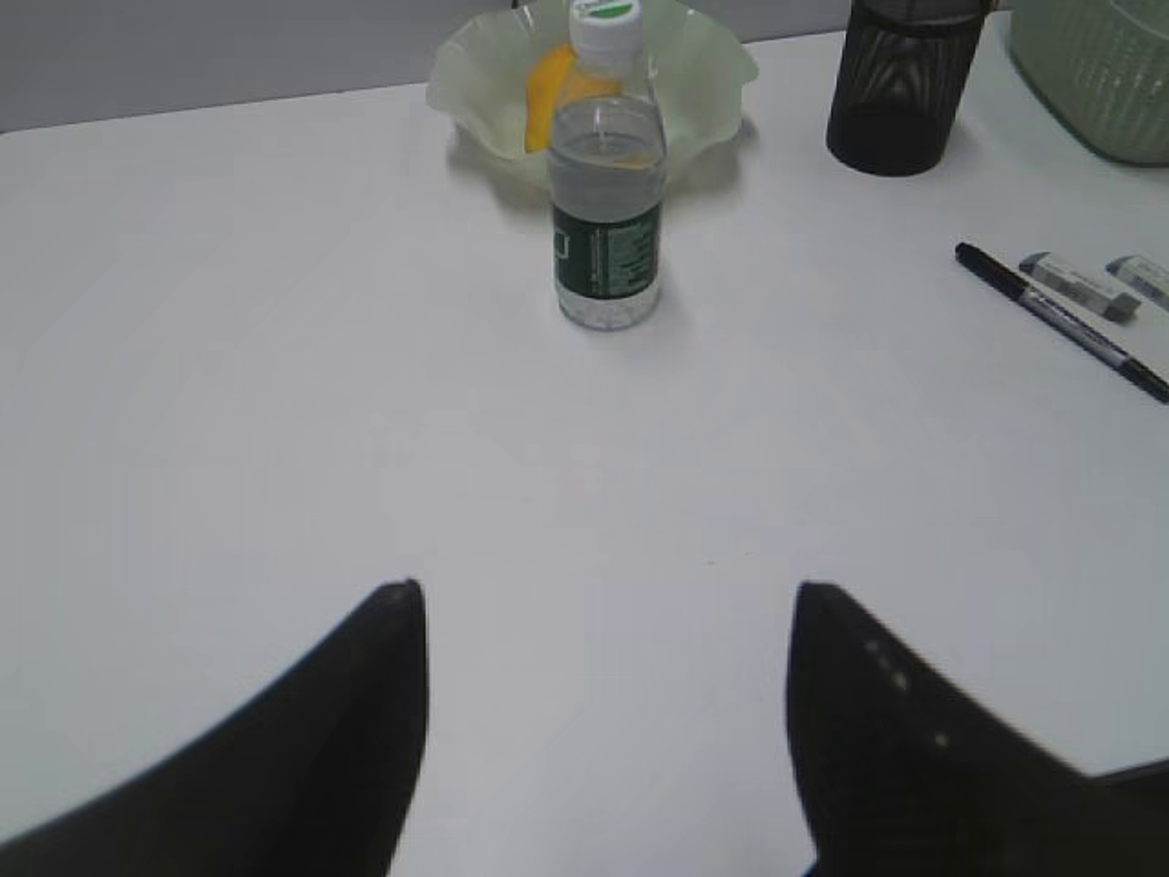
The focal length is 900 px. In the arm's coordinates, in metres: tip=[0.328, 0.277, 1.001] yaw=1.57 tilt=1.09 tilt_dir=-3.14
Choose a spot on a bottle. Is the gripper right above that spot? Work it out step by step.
Bottle: at (607, 156)
Going straight down, the gripper lands: below the picture
Gap right in the picture ~ 0.005 m
Gap up in the picture ~ 0.313 m
Picture right, in the arm's axes = (cos(yaw), sin(yaw)) = (cos(1.57), sin(1.57)) = (0.001, 1.000)
Picture up, in the arm's axes = (-sin(yaw), cos(yaw)) = (-1.000, 0.001)
Move = gap right * picture right + gap up * picture up = 0.005 * (0.001, 1.000) + 0.313 * (-1.000, 0.001) = (-0.313, 0.005) m
New position = tip + move = (0.328, 0.277) + (-0.313, 0.005) = (0.015, 0.282) m
Distance to move = sqrt((-0.313)**2 + 0.005**2) = 0.313 m
Lined up (within 0.02 m)? 0.313 >= 0.02, so no
